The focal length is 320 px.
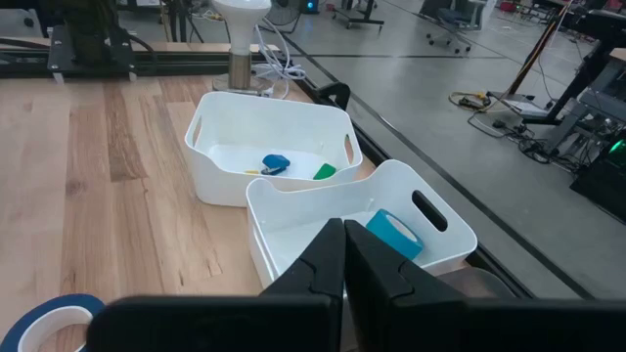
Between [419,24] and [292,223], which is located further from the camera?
[419,24]

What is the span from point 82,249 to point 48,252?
27mm

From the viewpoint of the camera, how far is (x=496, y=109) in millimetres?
3425

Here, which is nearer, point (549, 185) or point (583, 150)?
point (549, 185)

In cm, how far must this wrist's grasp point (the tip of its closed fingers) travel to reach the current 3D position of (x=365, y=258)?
3.4

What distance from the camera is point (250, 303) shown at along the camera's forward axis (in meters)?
0.035

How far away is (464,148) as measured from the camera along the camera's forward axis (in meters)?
2.608

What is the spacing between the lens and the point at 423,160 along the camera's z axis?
7.661 feet

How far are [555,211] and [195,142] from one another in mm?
2480

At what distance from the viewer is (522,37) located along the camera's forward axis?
5.518 meters

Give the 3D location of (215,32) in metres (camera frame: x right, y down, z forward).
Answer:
(-1.010, -1.500, 3.283)

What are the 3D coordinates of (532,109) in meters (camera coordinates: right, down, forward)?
(2.286, -0.722, 3.312)

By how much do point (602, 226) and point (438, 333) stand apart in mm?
2785

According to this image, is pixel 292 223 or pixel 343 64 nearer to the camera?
pixel 292 223

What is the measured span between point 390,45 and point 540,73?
6.241 feet

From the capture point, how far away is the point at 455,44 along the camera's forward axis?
5.117 m

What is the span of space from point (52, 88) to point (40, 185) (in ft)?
0.789

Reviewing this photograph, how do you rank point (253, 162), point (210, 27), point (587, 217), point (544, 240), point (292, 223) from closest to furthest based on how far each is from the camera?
point (292, 223)
point (253, 162)
point (544, 240)
point (587, 217)
point (210, 27)

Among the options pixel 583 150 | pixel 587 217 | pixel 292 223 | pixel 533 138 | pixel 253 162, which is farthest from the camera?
pixel 533 138

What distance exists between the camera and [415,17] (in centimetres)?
581.4

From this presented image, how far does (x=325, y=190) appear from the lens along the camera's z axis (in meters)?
0.354

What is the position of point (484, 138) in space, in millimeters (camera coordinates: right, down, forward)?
(1527, -355, 2840)

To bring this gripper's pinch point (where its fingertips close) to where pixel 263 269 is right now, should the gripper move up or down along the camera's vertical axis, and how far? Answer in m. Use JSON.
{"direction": "down", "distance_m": 0.063}

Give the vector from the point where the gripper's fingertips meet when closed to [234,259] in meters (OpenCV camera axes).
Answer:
(-0.092, 0.065, 0.219)

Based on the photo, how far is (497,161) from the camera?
253.3 cm

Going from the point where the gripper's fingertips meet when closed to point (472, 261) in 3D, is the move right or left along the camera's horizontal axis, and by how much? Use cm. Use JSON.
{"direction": "right", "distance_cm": 17.3}

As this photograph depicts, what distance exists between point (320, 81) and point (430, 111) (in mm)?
1103
